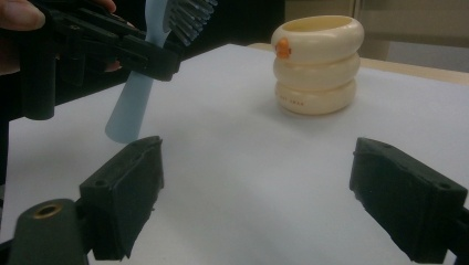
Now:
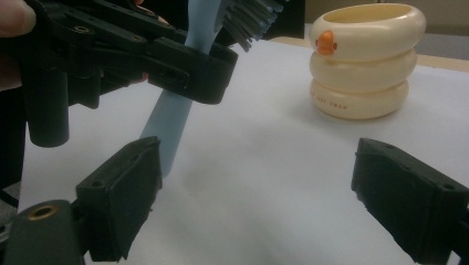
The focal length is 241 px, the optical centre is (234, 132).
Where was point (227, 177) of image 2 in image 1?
[198, 165]
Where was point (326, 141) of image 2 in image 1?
[286, 134]
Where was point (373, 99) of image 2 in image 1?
[325, 97]
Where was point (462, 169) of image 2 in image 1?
hidden
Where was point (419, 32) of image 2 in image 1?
[359, 39]
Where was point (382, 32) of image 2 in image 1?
[327, 39]
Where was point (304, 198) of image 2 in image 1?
[263, 180]
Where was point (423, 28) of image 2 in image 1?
[362, 36]
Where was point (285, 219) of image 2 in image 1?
[246, 197]
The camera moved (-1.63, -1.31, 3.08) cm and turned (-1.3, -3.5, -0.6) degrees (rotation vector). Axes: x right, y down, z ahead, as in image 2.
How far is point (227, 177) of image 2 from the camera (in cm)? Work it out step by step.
Match in image 1: (198, 165)
Lens distortion: small
With the camera's turn undone = (198, 165) rotated by (1.3, 3.5, 0.6) degrees = (213, 159)
Parallax in y = 159 - 177 = -18 px
Pixels from centre = 159 - 132 = 27 px
Depth = (focal length * move down - pixels from centre * move ahead) / parallax = (241 * (-1.31) - 27 * 3.08) / (-18) = (-315.71 - 83.16) / (-18) = -398.87 / (-18) = 22.2 cm
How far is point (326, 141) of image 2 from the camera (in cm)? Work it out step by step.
Match in image 1: (286, 134)
Lens distortion: small
With the camera's turn undone = (286, 134) rotated by (1.3, 3.5, 0.6) degrees = (302, 129)
Parallax in x = 302 - 326 = -24 px
Pixels from centre = 302 - 234 = 68 px
Depth = (focal length * move right - pixels from centre * move ahead) / parallax = (241 * (-1.63) - 68 * 3.08) / (-24) = (-392.83 - 209.44) / (-24) = -602.27 / (-24) = 25.1 cm
